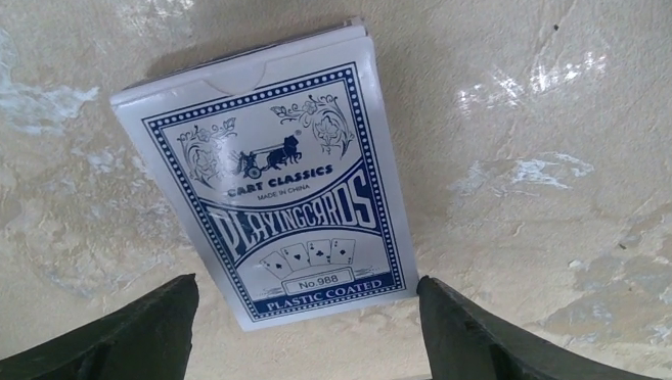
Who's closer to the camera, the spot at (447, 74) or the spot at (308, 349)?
spot at (447, 74)

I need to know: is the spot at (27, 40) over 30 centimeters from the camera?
No

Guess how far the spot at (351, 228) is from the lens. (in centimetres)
12.5

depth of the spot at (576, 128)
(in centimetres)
13.3

